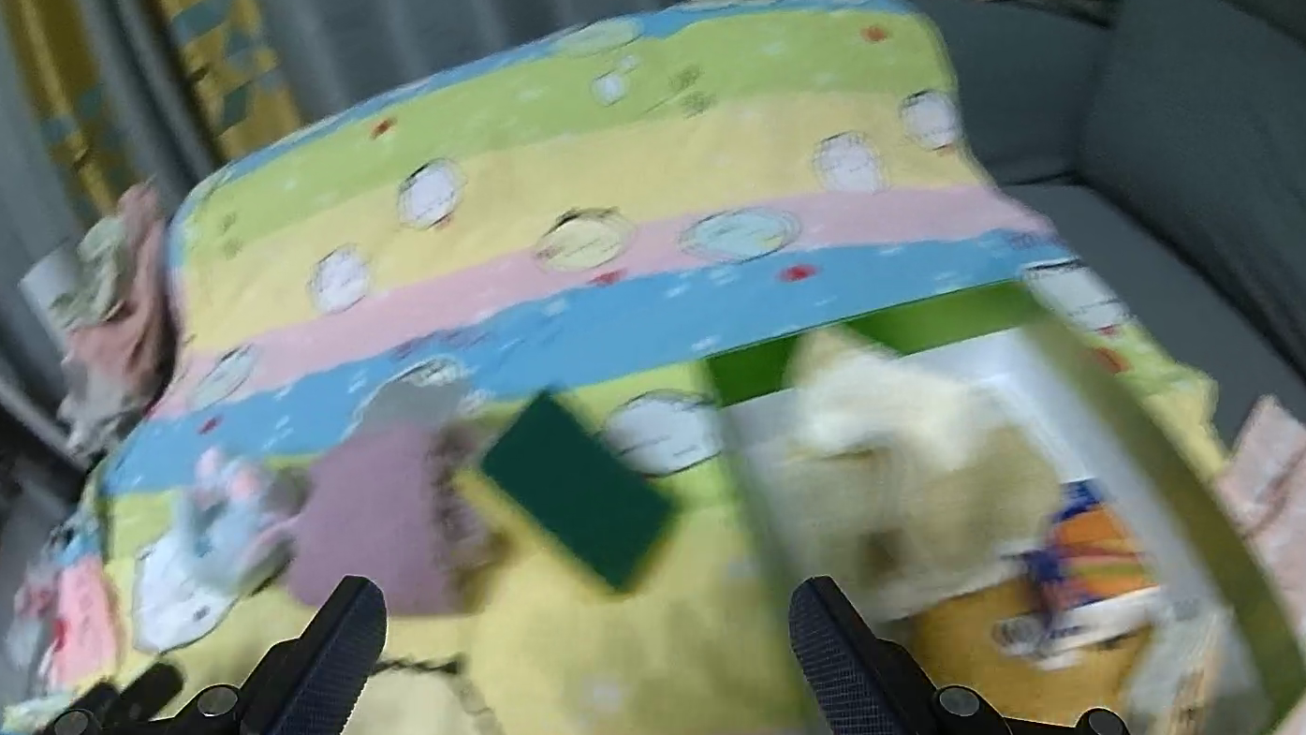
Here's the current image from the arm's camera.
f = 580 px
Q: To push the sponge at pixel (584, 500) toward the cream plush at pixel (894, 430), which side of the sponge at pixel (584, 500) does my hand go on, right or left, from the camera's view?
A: left
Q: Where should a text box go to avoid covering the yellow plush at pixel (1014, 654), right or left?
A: left
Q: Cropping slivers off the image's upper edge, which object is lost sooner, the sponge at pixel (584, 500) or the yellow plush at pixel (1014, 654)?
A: the sponge
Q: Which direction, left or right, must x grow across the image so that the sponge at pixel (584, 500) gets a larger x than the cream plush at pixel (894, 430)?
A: left
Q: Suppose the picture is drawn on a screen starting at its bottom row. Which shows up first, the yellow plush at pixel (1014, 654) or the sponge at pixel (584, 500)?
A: the yellow plush
